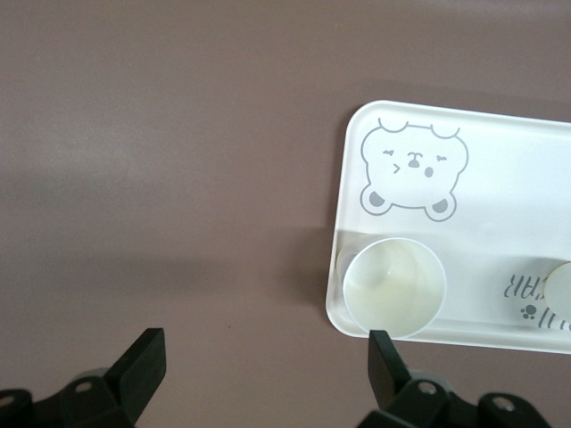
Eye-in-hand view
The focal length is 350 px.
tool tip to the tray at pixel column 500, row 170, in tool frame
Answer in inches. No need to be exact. right: 8, then up: 4, then forward: 7
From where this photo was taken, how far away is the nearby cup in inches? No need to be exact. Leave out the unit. 13
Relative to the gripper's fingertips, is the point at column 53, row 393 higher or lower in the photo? lower
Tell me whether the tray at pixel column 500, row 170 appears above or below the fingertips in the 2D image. above
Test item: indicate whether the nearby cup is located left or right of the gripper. right
